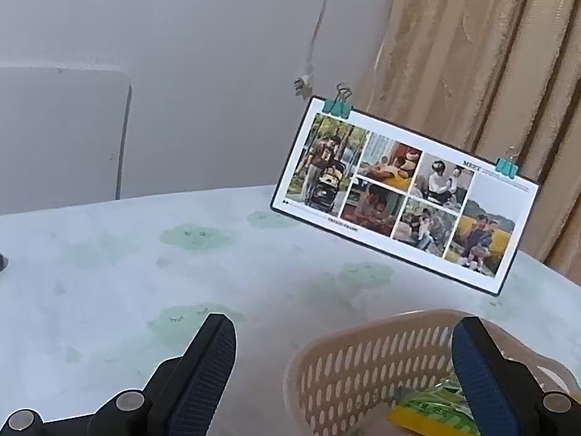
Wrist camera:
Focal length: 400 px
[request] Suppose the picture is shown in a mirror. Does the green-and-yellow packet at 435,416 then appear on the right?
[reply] No.
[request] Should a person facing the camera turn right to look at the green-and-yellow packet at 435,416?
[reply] No.
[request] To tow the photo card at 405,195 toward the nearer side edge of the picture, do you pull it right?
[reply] Yes.
